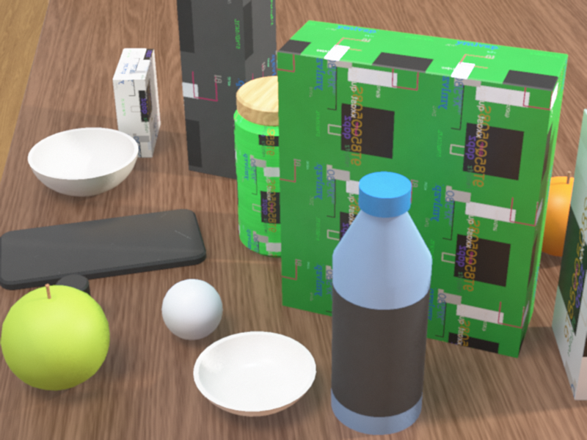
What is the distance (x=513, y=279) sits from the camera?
2.278ft

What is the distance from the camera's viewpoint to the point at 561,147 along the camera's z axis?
0.988m

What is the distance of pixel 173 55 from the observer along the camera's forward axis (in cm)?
118.7

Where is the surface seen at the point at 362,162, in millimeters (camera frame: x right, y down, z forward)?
(45, -38, 692)

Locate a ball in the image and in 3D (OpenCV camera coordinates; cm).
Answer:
(192, 309), at (-7.0, 6.2, 72.2)

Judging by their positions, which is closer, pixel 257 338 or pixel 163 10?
pixel 257 338

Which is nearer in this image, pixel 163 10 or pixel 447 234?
pixel 447 234

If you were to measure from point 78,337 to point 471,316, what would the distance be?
0.872 feet

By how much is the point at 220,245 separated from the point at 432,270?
0.207m

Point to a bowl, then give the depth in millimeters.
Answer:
[254, 373], 710 millimeters

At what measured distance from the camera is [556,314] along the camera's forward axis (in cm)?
74.1

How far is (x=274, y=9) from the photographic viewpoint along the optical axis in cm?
91.7

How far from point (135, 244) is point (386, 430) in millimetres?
280

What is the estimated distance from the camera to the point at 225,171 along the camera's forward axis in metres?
0.942

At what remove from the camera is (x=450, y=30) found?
1241mm

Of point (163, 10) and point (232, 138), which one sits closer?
point (232, 138)

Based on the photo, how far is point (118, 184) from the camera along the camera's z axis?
3.026ft

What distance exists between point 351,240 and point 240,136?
0.675 ft

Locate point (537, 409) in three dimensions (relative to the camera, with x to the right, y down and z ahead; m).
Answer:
(0.159, 0.124, 0.682)
